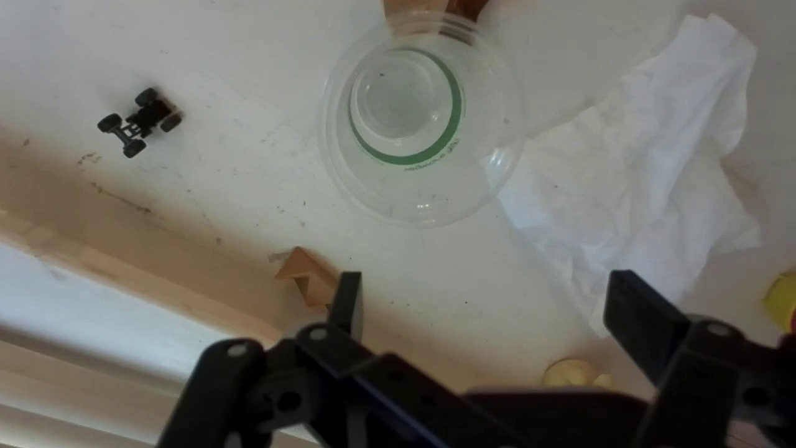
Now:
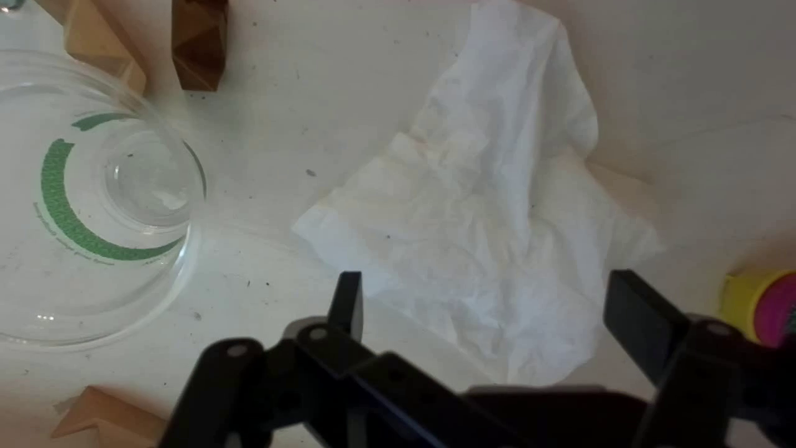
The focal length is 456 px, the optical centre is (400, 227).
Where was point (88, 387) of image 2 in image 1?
[297, 247]
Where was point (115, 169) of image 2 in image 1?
[368, 85]
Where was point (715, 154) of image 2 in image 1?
out of view
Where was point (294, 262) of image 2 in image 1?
[473, 189]
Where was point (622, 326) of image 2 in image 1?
on the gripper
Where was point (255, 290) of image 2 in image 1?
[437, 203]
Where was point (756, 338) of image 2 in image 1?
[790, 325]
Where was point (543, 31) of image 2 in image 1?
[742, 55]
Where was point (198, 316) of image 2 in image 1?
[387, 213]
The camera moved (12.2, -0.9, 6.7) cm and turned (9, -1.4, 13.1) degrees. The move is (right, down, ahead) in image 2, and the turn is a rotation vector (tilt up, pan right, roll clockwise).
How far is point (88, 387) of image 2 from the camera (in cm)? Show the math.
Same point in image 1: (297, 247)
Lens distortion: small
Corrected for the turn = (297, 247) rotated by (-9, 1.4, -13.1) degrees = (322, 341)
Parallax in x = 322 - 88 = 234 px
Pixels from centre = 322 - 400 = -78 px
Depth = (focal length * move right - pixels from centre * move ahead) / parallax = (456 * 12.2 - (-78) * 6.7) / 234 = (5563.2 - (-522.6)) / 234 = 6085.8 / 234 = 26.0 cm
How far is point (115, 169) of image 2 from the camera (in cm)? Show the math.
Same point in image 1: (368, 85)
Lens distortion: small
Corrected for the turn = (368, 85) rotated by (-9, 1.4, -13.1) degrees = (358, 169)
Parallax in x = 358 - 115 = 243 px
Pixels from centre = 358 - 400 = -42 px
Depth = (focal length * move right - pixels from centre * move ahead) / parallax = (456 * 12.2 - (-42) * 6.7) / 243 = (5563.2 - (-281.4)) / 243 = 5844.6 / 243 = 24.1 cm
